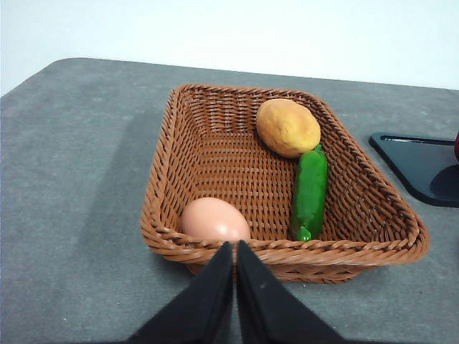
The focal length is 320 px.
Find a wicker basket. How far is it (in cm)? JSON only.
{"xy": [211, 154], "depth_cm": 39.3}
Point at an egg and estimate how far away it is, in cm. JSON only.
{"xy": [209, 218], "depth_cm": 23.9}
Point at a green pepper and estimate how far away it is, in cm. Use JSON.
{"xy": [308, 206], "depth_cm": 28.5}
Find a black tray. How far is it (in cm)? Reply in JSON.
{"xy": [424, 164], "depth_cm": 43.2}
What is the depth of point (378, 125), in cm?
53.8
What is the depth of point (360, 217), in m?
0.273
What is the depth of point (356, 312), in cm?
24.0
